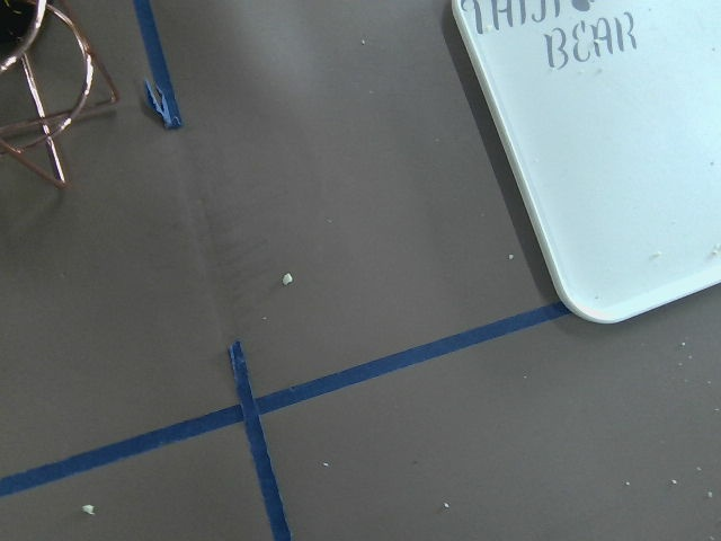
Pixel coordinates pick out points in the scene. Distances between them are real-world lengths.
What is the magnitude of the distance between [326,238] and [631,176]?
221 mm

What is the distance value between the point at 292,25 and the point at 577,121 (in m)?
0.205

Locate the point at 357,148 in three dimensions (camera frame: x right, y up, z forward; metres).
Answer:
(-0.002, 0.080, 0.335)

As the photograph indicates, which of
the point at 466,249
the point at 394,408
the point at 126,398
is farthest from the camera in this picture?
the point at 466,249

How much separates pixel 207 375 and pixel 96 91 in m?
0.180

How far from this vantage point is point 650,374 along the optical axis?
1.140ft

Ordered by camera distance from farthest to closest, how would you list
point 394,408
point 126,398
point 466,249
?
point 466,249, point 394,408, point 126,398

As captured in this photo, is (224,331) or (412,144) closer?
(224,331)

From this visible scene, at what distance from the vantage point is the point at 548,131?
1.189 feet

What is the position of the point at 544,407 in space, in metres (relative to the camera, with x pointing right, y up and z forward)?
(0.115, -0.084, 0.329)

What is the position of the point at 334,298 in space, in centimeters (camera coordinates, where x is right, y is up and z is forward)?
(-1.6, -1.5, 31.6)

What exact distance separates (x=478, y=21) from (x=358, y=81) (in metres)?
0.101

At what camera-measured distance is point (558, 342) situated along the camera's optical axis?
0.339 metres

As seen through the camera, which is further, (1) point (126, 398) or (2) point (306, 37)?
(2) point (306, 37)

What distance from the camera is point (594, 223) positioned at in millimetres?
356

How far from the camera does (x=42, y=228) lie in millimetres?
294

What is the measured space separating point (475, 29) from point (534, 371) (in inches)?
9.31

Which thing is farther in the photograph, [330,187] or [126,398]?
[330,187]

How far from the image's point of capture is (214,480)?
28.7cm

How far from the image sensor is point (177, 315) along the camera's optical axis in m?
0.298

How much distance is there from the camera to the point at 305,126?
0.331 meters

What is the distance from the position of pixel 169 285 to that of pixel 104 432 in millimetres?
85

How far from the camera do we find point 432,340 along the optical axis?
1.059ft
